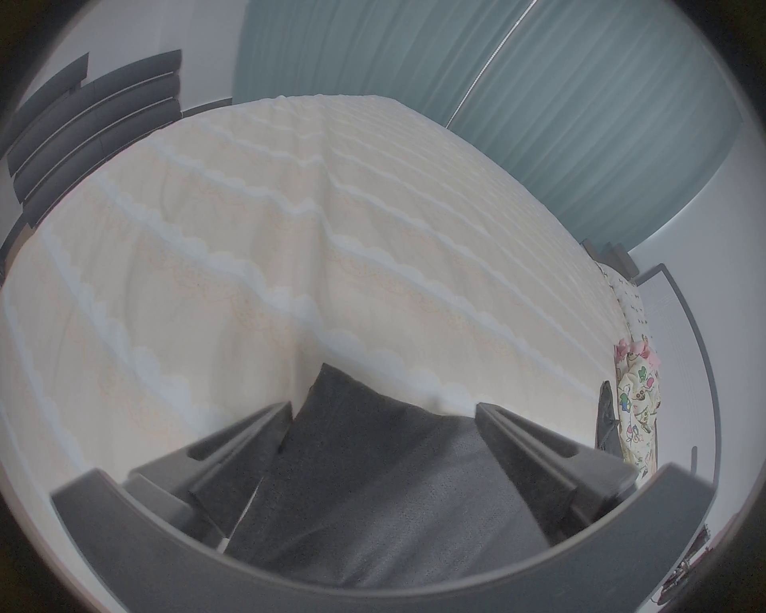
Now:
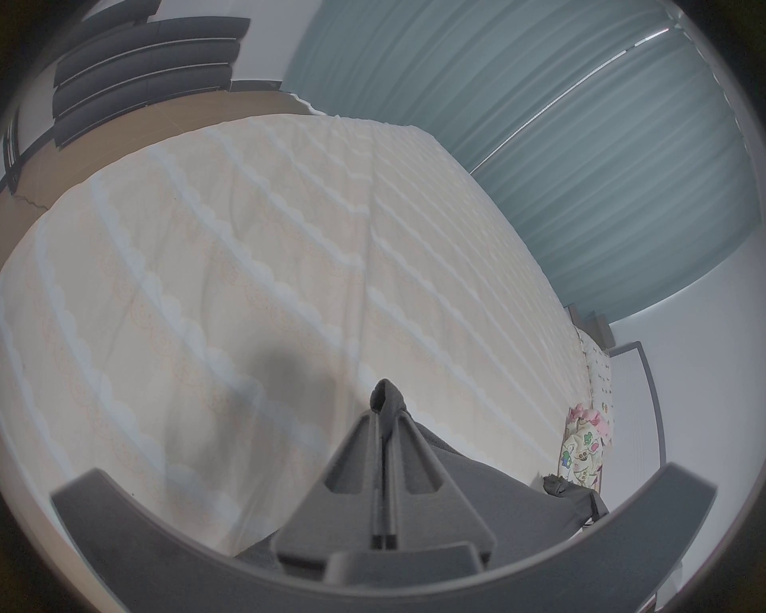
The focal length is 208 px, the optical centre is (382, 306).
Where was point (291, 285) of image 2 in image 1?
[228, 251]
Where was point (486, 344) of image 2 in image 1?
[512, 283]
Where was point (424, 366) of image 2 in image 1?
[437, 320]
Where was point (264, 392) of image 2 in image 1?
[200, 395]
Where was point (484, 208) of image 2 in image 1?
[469, 153]
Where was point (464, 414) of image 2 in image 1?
[507, 375]
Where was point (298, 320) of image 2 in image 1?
[238, 290]
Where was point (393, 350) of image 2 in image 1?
[385, 306]
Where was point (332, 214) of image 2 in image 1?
[280, 172]
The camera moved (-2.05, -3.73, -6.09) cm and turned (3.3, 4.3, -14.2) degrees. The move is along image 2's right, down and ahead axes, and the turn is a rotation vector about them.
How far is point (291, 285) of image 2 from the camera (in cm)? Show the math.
Same point in image 1: (228, 251)
Lens distortion: too large to triangulate
Depth by eye: about 17.5 cm
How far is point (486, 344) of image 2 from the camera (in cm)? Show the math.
Same point in image 1: (512, 283)
Lens distortion: too large to triangulate
Depth by eye: about 31.5 cm
